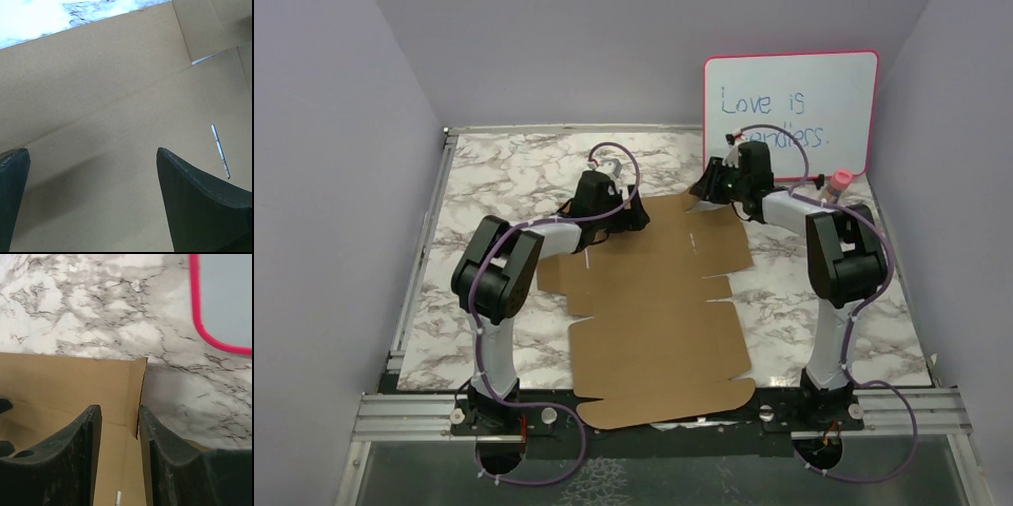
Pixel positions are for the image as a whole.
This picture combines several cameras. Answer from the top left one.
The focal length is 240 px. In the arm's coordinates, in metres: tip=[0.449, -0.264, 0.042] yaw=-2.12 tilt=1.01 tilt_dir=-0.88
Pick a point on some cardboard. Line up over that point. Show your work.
Cardboard: at (116, 97)
Going straight down, the gripper lands at: (76, 151)
Gap right in the image ≈ 0.032 m
Gap up in the image ≈ 0.040 m
Image right, in the arm's axes = (cos(yaw), sin(yaw)) = (cos(-2.12), sin(-2.12)) = (-0.522, -0.853)
Image up, in the arm's axes = (-sin(yaw), cos(yaw)) = (0.853, -0.522)
Move = gap right × image right + gap up × image up = 0.032 × (-0.522, -0.853) + 0.040 × (0.853, -0.522) = (0.017, -0.048) m
New position = tip + move = (0.449, -0.264) + (0.017, -0.048) = (0.466, -0.312) m
Distance to move = √(0.017² + (-0.048)²) = 0.051 m
Already lined up (within 0.02 m)? 0.051 ≥ 0.02, so no
